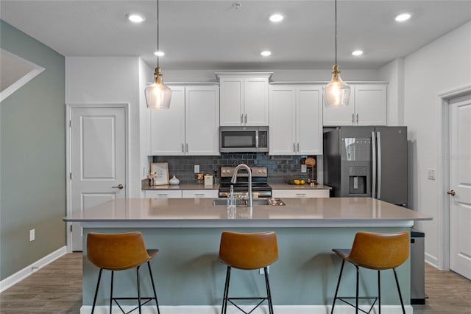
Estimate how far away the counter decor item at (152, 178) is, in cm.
456.6
